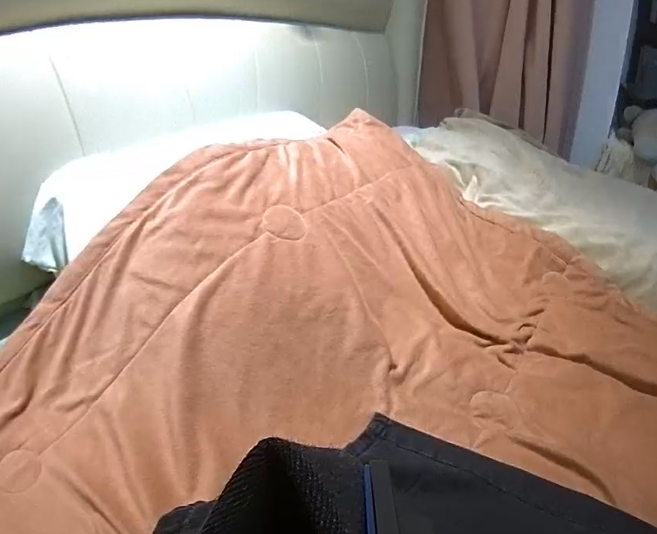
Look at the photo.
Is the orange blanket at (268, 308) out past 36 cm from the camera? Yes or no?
Yes.
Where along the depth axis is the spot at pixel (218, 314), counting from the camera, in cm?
Roughly 45.6 cm.
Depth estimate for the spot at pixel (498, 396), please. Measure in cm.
The camera is 47.9 cm from the spot at pixel (498, 396).
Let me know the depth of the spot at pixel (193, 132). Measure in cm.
Somewhere near 71.7 cm.
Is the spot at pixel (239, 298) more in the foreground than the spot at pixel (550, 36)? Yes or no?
Yes.
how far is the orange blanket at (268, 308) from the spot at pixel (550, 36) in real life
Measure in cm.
I get 115.9 cm.
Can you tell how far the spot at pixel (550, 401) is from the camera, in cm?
It's about 47.1 cm away.
